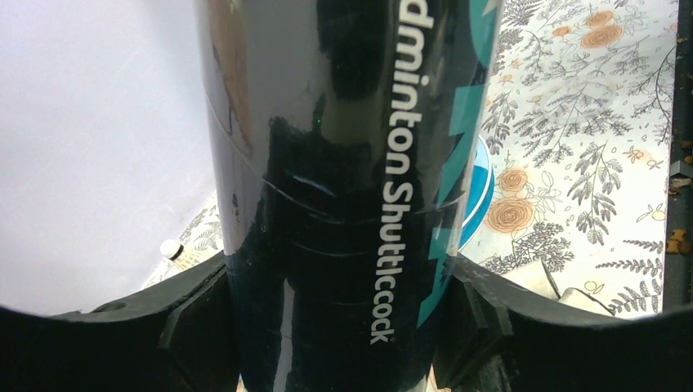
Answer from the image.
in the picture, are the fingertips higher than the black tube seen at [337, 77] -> No.
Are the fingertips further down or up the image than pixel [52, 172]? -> The fingertips are further down in the image.
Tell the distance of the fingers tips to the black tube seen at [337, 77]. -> That's about 10.1 centimetres.
